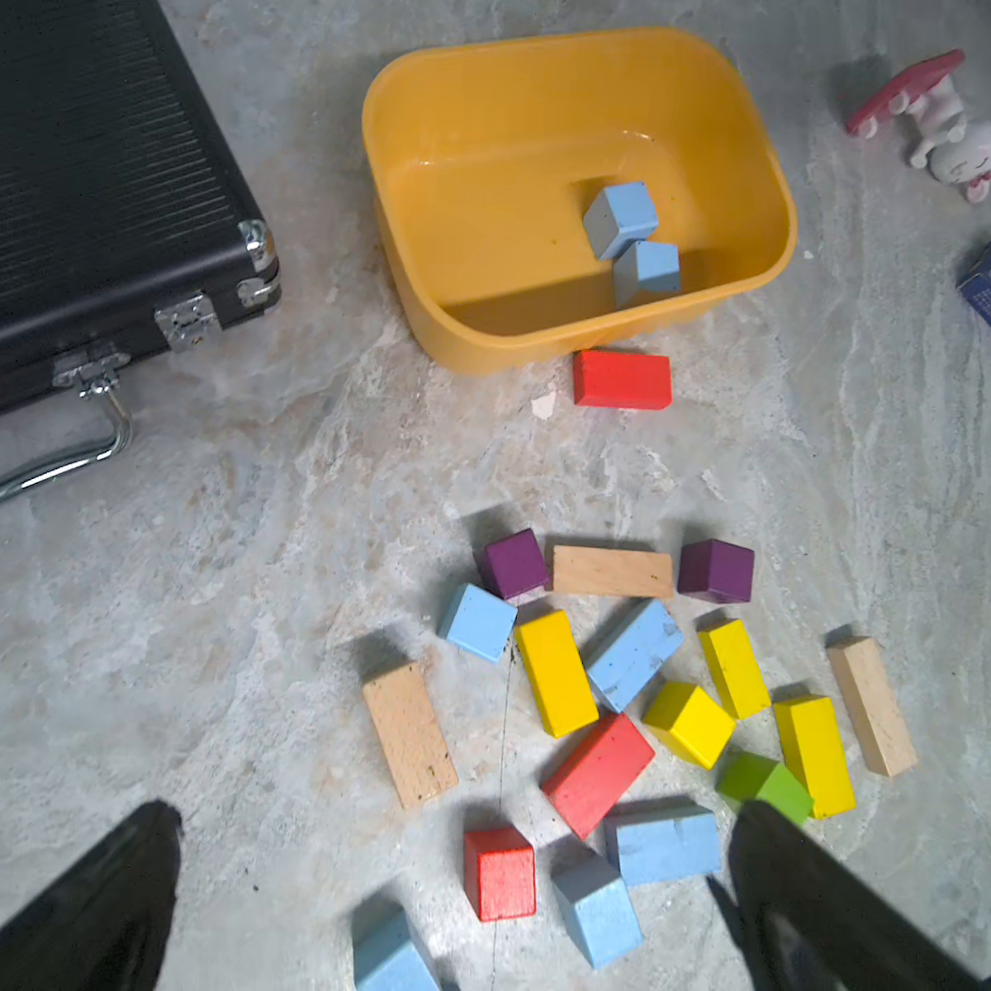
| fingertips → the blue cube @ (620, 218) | 35 cm. |
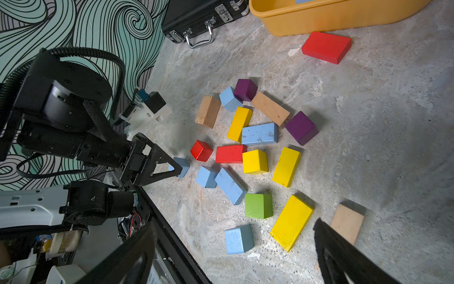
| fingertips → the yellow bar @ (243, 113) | 22 cm. |
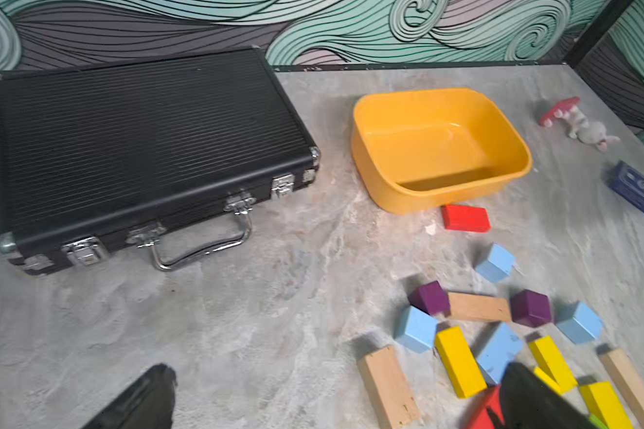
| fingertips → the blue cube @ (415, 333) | 26 cm. |
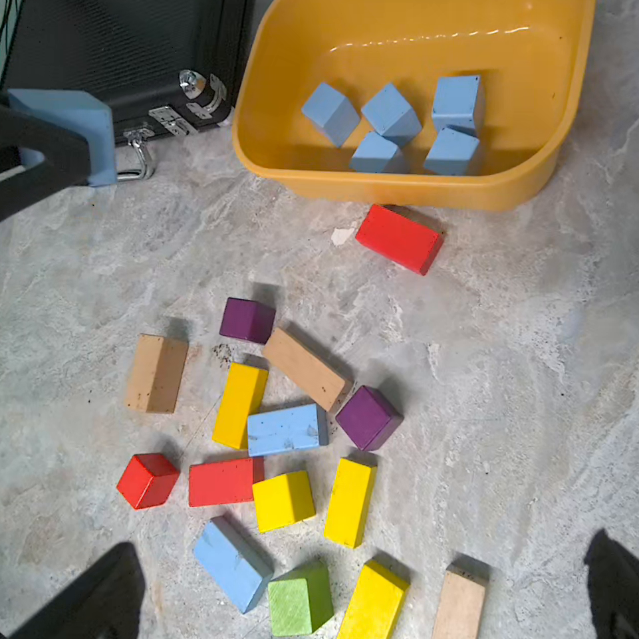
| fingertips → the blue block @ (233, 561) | 27 cm. |
